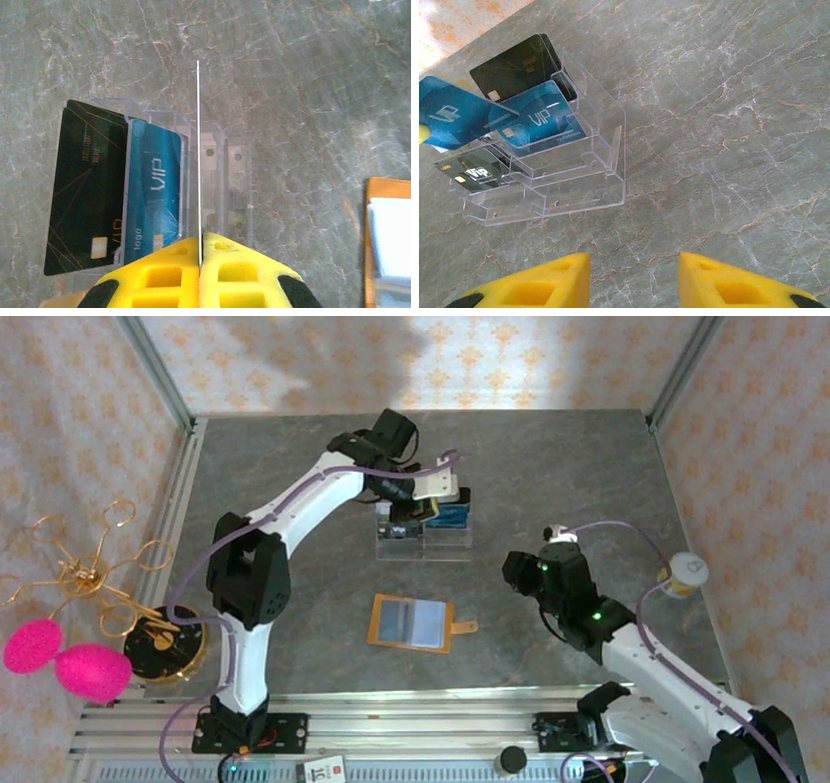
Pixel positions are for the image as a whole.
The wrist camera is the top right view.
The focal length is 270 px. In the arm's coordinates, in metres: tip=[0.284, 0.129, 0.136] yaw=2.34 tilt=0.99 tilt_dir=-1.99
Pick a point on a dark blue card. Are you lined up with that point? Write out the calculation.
Dark blue card: pixel (459, 114)
Where the gripper would land if lowered straight down: (719, 277)
Offset right in the image ≈ -0.117 m
Offset up in the image ≈ 0.092 m
Image right, in the arm's axes = (cos(yaw), sin(yaw)) = (cos(2.34), sin(2.34)) = (-0.696, 0.718)
Image up, in the arm's axes = (-sin(yaw), cos(yaw)) = (-0.718, -0.696)
Move = offset right × image right + offset up × image up = -0.117 × (-0.696, 0.718) + 0.092 × (-0.718, -0.696) = (0.015, -0.148) m
New position = tip + move = (0.284, 0.129) + (0.015, -0.148) = (0.299, -0.019) m
Distance to move = √(0.015² + (-0.148)²) = 0.149 m
Lined up (within 0.02 m)? 0.149 ≥ 0.02, so no
